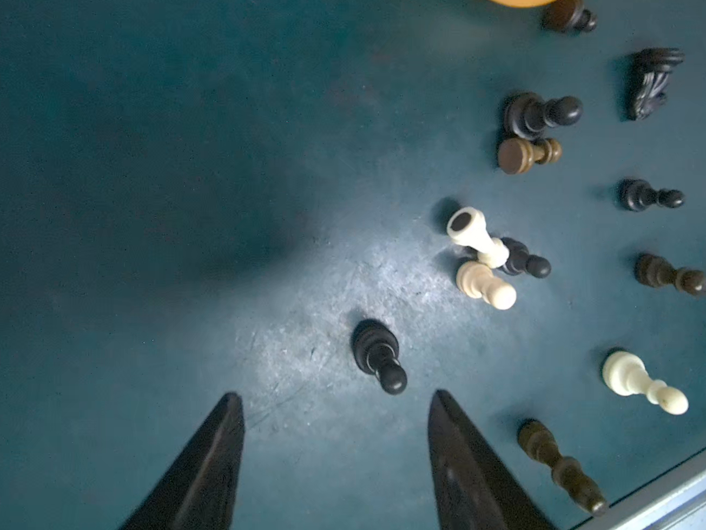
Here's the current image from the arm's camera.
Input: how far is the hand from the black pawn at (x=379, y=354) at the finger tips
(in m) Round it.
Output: Around 0.06 m to the black pawn at (x=379, y=354).
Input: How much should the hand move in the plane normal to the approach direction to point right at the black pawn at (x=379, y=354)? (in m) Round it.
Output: You'd move 0.02 m right and 0.03 m down.
